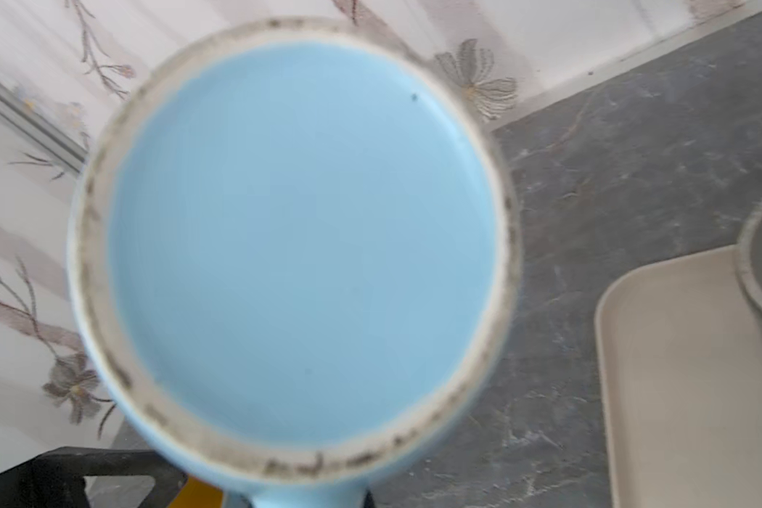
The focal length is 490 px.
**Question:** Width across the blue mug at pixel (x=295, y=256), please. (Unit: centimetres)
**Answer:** 5.0 centimetres

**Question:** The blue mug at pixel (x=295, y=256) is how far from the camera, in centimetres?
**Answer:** 5.8 centimetres

